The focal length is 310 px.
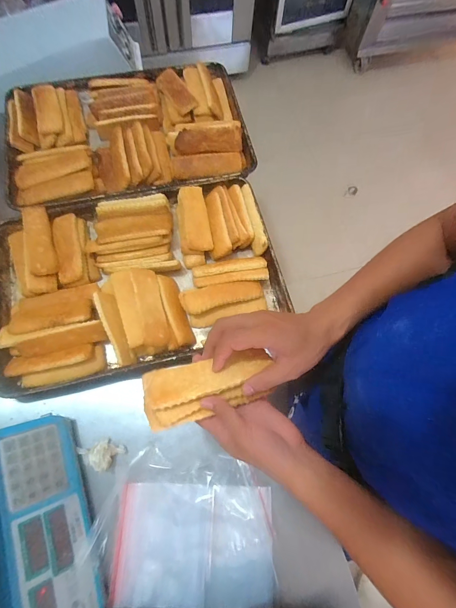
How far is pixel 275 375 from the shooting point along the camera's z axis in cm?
36.4

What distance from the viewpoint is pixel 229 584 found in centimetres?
50.8

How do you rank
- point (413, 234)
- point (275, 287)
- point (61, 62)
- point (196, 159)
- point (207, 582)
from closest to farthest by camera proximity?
1. point (413, 234)
2. point (207, 582)
3. point (275, 287)
4. point (196, 159)
5. point (61, 62)

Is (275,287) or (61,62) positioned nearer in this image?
(275,287)

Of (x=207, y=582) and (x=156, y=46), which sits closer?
(x=207, y=582)

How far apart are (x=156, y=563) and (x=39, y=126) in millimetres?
1000

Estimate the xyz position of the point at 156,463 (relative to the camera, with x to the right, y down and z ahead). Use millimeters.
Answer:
(-133, 297, 559)

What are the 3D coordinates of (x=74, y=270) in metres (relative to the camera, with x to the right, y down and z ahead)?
(-0.324, -0.070, 0.639)

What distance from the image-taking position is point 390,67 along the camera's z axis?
6.917 ft

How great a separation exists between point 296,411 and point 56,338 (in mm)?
461

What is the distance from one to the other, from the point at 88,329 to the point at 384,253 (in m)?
0.53

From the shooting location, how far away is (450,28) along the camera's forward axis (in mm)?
1949

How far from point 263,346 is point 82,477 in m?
0.44

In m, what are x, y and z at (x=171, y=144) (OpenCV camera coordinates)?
(-0.147, -0.413, 0.800)

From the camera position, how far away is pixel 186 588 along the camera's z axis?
1.632 feet

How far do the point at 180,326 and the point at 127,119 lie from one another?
22.97 inches

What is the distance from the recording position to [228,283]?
65.3 centimetres

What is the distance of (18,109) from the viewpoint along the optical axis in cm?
79.6

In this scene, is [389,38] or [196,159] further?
[389,38]

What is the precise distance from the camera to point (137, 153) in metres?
0.76

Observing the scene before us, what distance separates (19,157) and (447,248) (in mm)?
927

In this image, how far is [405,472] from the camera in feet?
0.95

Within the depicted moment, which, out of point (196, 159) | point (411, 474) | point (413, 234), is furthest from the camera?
point (196, 159)
